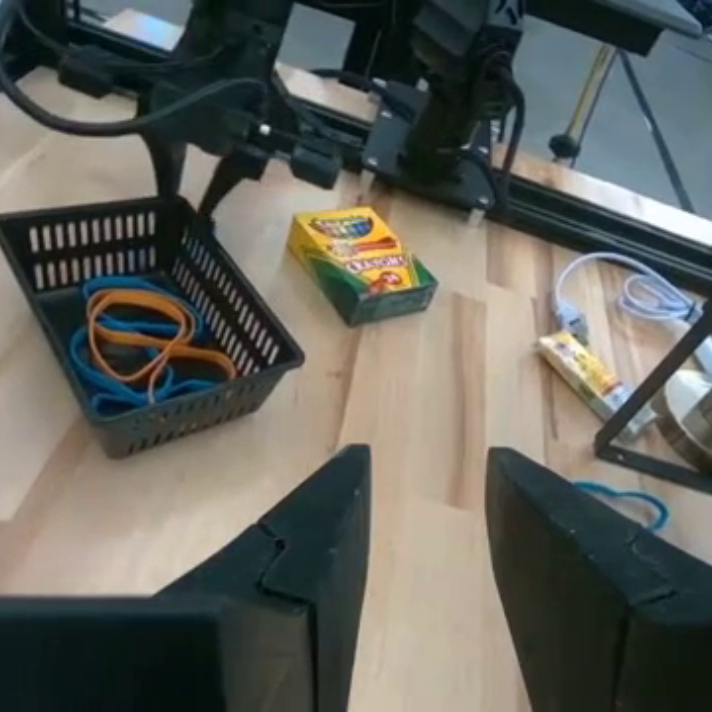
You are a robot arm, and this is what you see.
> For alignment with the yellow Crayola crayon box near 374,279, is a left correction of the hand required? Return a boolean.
True
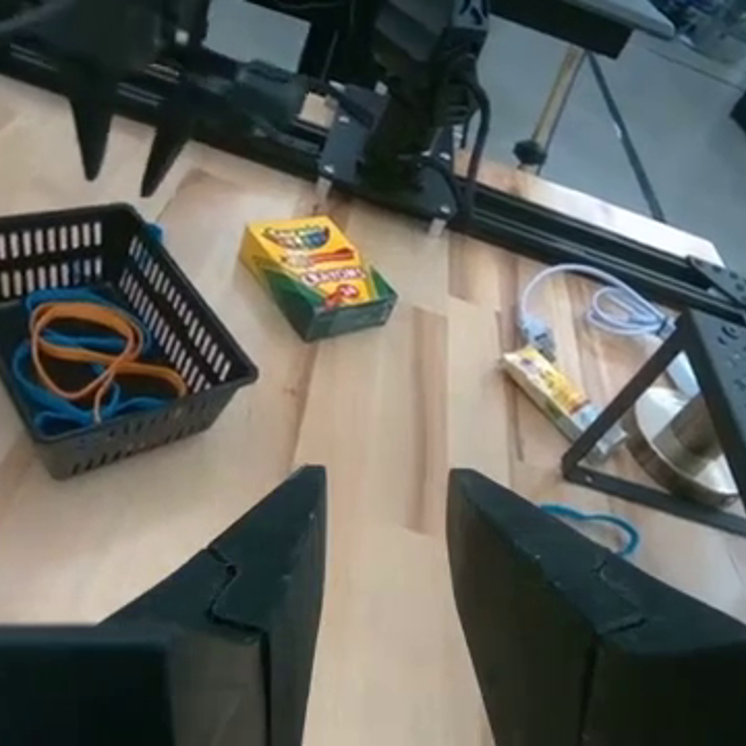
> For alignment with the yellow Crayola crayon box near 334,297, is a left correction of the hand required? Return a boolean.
True
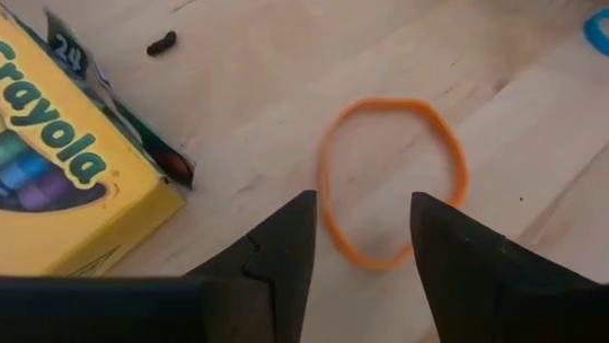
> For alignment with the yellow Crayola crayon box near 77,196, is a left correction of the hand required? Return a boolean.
True
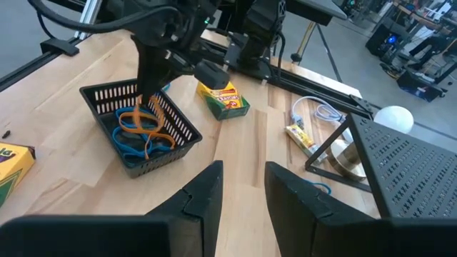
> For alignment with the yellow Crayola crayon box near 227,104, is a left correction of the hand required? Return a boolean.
True
